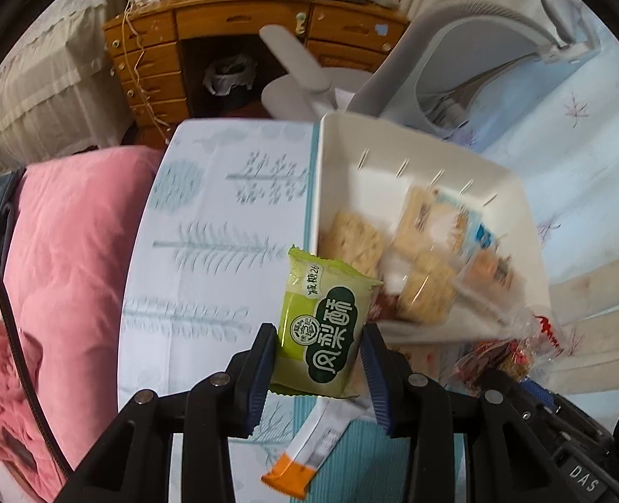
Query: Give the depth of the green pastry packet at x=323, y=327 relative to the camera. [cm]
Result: 11.1
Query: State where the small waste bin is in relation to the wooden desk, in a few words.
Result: under the desk
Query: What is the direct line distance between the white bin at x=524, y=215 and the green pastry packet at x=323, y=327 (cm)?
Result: 36.0
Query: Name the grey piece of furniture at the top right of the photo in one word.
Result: chair
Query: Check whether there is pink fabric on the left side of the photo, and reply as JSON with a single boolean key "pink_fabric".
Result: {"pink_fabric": true}
